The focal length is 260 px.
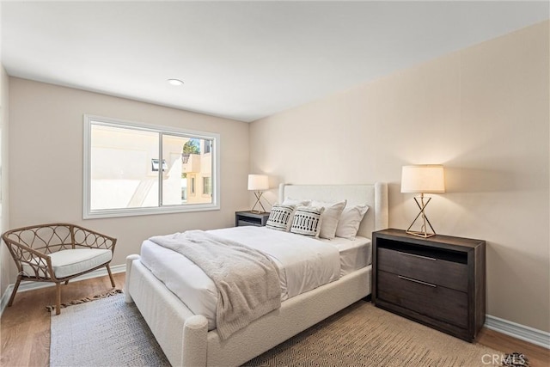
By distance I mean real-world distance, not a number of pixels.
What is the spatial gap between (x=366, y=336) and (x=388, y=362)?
0.31 m

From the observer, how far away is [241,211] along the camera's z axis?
15.9ft

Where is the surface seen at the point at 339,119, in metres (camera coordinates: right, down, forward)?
(0.87, -0.85, 3.50)

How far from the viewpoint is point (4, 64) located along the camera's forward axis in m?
2.66

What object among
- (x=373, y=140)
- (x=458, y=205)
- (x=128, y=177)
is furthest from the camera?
(x=128, y=177)

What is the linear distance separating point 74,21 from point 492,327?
4.20 meters

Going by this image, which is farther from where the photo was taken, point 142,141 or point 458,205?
point 142,141

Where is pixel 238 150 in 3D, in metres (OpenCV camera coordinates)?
(-0.70, -0.62, 5.01)

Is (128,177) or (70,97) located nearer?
(70,97)

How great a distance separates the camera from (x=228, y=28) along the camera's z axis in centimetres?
209

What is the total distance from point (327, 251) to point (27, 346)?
8.15 ft

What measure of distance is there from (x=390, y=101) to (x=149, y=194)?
3.62 metres

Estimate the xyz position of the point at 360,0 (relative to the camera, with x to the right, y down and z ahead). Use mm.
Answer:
(580, -1242, 1776)

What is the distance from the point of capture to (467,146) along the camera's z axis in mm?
2396

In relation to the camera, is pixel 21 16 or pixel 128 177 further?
pixel 128 177

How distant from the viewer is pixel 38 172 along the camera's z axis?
10.2 ft

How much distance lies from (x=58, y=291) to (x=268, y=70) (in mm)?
3006

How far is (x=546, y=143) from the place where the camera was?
2002 millimetres

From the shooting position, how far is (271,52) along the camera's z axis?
2.46 m

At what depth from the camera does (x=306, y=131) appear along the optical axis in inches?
156

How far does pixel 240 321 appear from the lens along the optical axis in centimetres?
167

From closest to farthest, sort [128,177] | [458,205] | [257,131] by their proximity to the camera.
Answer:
[458,205], [128,177], [257,131]

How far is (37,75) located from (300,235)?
3430 mm
